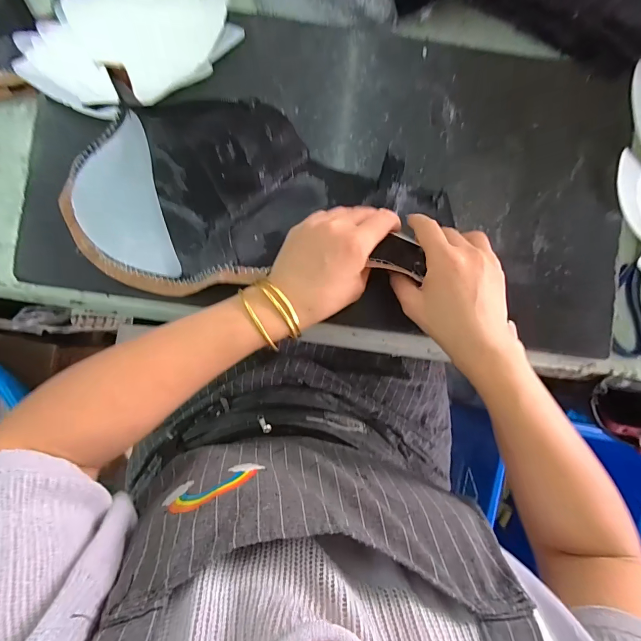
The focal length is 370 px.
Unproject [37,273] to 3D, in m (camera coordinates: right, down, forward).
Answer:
(-0.284, -0.047, 0.366)

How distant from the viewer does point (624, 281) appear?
1.327ft

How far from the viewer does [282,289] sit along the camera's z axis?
0.896 ft

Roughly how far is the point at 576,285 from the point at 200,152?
385 millimetres

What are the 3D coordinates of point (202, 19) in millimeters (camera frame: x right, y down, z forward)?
(-115, -291, 363)

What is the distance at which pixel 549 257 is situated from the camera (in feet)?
1.226

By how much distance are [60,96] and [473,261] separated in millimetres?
403

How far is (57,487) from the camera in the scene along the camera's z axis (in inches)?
7.91

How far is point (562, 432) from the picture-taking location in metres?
0.282

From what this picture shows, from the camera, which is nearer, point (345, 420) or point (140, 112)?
point (140, 112)

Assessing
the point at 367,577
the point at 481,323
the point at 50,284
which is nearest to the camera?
the point at 367,577

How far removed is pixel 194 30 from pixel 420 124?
9.38 inches

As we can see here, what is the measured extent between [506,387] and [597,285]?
0.635ft

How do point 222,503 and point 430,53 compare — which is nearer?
point 222,503

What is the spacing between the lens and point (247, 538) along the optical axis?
172 mm

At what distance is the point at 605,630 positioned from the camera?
216mm

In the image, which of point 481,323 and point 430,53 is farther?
point 430,53

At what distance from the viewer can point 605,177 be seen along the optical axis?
0.379 metres

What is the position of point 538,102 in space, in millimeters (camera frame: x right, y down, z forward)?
(220, -219, 379)

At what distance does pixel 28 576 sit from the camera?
6.43 inches

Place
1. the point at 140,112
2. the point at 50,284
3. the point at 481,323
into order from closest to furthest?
the point at 481,323 → the point at 140,112 → the point at 50,284

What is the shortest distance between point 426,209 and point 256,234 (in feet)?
0.552

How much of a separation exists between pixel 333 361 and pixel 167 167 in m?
0.293
